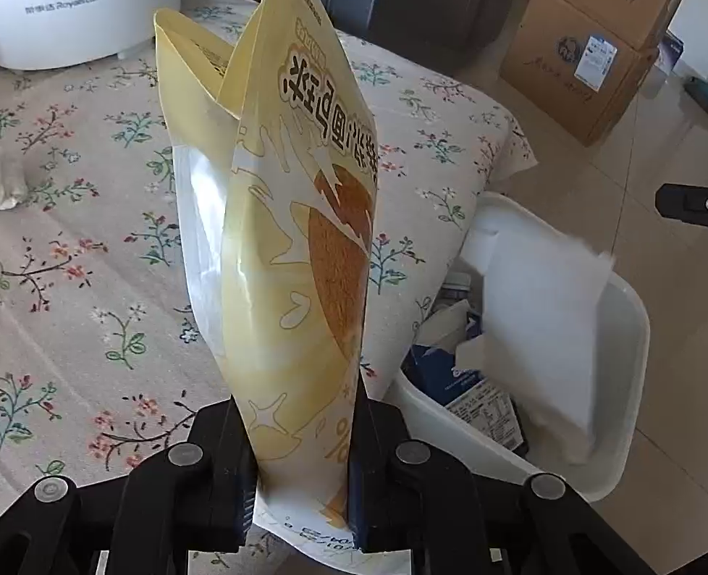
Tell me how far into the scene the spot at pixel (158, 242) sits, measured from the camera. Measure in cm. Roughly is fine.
around 23 cm
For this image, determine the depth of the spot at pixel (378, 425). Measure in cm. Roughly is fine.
around 9 cm
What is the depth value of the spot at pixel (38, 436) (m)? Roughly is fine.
around 0.16 m
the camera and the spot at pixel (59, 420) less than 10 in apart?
yes
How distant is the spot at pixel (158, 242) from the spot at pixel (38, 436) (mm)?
around 127 mm
